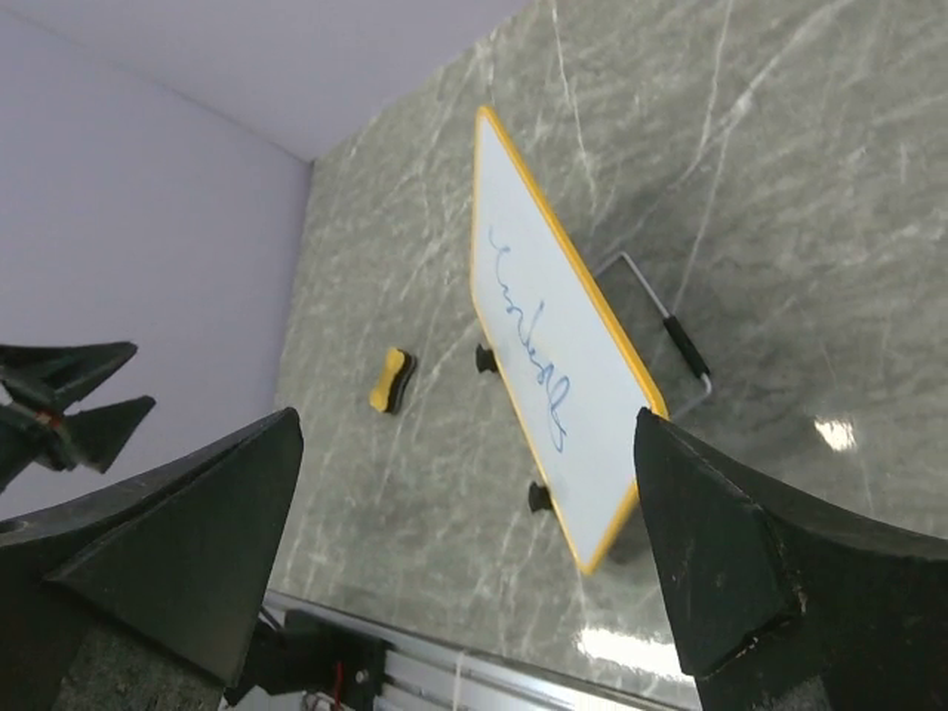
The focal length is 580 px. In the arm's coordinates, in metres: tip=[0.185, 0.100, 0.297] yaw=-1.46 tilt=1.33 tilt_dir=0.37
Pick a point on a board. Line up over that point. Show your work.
Board: at (578, 381)
Where the gripper would land: (836, 500)
Offset right in the image ~ -0.096 m
Offset up in the image ~ 0.069 m
Image right, in the arm's axes = (cos(yaw), sin(yaw)) = (cos(-1.46), sin(-1.46)) = (0.111, -0.994)
Image up, in the arm's axes = (-sin(yaw), cos(yaw)) = (0.994, 0.111)
Move = offset right * image right + offset up * image up = -0.096 * (0.111, -0.994) + 0.069 * (0.994, 0.111) = (0.058, 0.103) m
Goal = tip + move = (0.185, 0.100) + (0.058, 0.103) = (0.243, 0.203) m
Distance to move = sqrt(0.058**2 + 0.103**2) = 0.118 m
Lined up before moving (within 0.02 m)? 0.118 >= 0.02, so no
